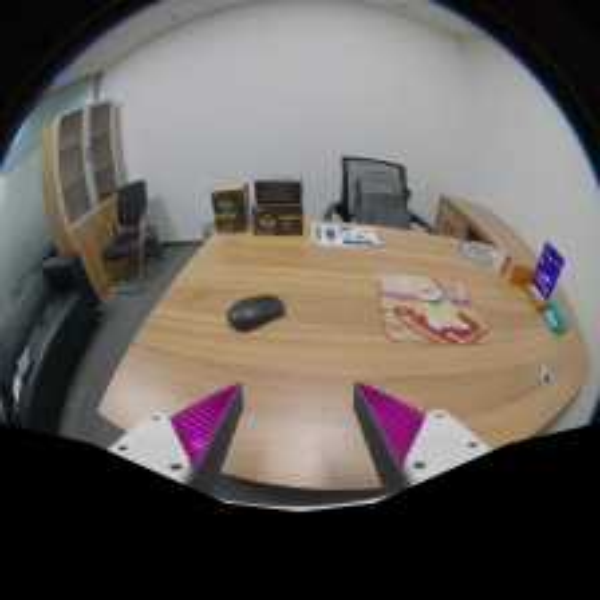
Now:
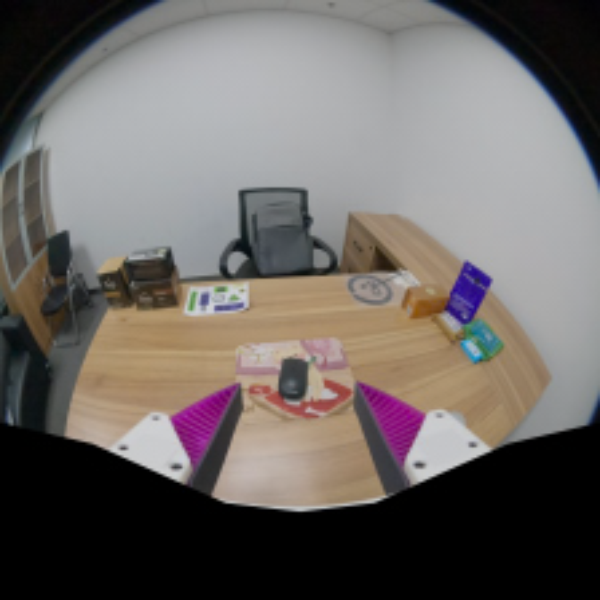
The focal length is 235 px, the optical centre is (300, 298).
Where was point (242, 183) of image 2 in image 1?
[338, 153]
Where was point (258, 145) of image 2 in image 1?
[355, 120]
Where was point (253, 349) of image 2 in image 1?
[391, 277]
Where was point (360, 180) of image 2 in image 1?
[447, 167]
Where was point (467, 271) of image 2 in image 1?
[547, 251]
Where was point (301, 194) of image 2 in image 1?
[399, 169]
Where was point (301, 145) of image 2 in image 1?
[395, 126]
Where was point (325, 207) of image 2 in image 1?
[415, 188]
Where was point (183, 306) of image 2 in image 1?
[309, 236]
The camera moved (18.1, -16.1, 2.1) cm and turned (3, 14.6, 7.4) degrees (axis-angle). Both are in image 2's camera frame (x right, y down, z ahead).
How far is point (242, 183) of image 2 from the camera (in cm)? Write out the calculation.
In image 1: (338, 153)
Lens distortion: too large to triangulate
Estimated depth ≈ 152.0 cm
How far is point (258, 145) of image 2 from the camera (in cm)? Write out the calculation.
In image 1: (355, 120)
Lens distortion: too large to triangulate
Estimated depth ≈ 136.8 cm
